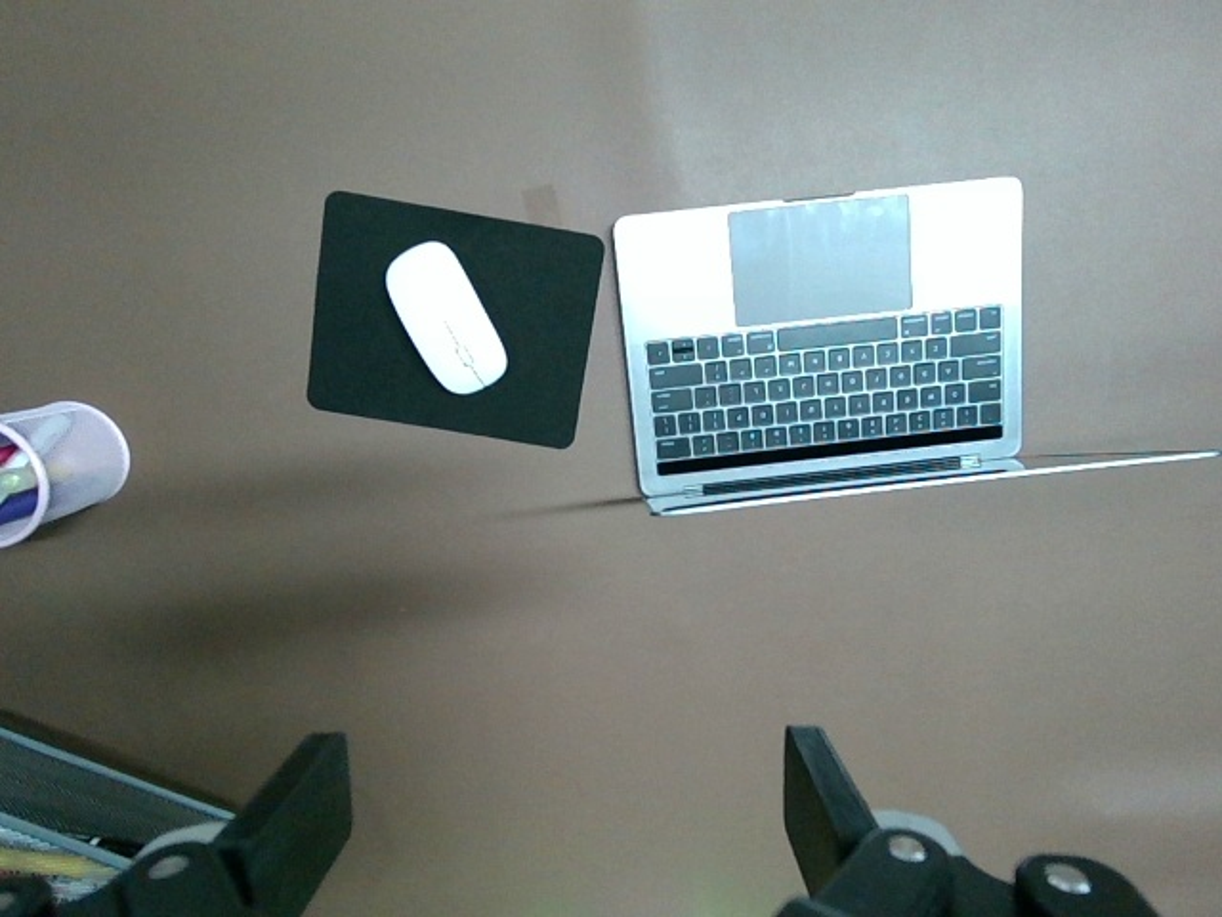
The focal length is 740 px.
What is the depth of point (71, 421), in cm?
53.9
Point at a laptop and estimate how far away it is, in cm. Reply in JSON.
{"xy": [825, 344], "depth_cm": 55.9}
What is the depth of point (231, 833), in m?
0.116
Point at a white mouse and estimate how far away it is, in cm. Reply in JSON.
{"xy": [440, 306], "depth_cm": 53.1}
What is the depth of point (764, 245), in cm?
54.4
